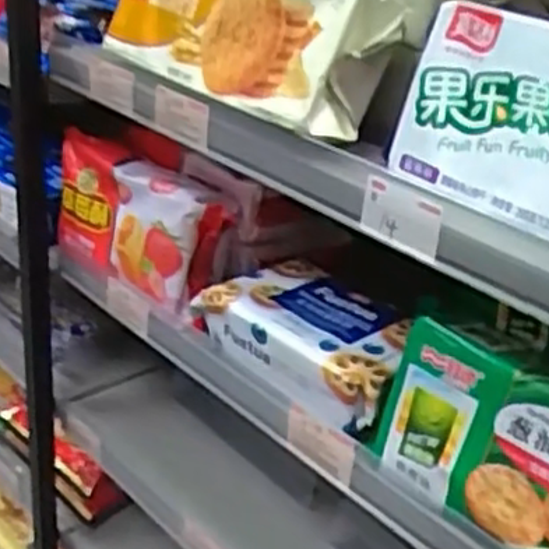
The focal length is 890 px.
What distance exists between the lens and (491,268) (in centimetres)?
44.5

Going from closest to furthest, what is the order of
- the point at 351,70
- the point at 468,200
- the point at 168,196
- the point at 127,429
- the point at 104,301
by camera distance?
the point at 468,200 < the point at 351,70 < the point at 168,196 < the point at 104,301 < the point at 127,429

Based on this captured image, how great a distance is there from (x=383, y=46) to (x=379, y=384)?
199 millimetres

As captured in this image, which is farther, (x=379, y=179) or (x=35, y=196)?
(x=35, y=196)

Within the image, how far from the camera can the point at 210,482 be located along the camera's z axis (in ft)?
2.574

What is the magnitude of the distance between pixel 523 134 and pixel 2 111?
650mm

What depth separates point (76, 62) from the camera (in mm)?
653

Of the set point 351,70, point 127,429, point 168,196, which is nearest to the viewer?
point 351,70

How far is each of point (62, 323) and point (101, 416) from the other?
129 millimetres

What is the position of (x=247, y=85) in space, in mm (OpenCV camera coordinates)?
(-16, -113, 540)

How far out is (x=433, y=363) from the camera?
0.508 m

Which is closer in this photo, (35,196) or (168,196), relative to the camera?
(168,196)

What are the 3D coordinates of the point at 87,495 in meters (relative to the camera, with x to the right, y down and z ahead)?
(-0.199, 0.234, 0.931)

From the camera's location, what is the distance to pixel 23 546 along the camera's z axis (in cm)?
109.5

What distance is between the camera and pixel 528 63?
0.446 m

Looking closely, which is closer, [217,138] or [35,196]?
[217,138]

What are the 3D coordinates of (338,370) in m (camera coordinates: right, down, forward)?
(0.039, 0.059, 0.552)

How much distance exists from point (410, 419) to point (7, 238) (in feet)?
1.498

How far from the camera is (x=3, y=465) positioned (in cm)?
100.3

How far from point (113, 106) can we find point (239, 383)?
0.214 m

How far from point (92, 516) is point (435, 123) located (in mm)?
619

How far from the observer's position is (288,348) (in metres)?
0.578

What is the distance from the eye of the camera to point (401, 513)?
0.533m
